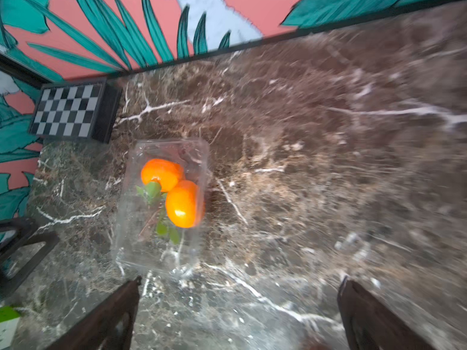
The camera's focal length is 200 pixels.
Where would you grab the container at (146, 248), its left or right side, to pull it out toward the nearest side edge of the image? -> Left.
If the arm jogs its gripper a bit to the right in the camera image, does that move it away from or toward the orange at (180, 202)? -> Away from.
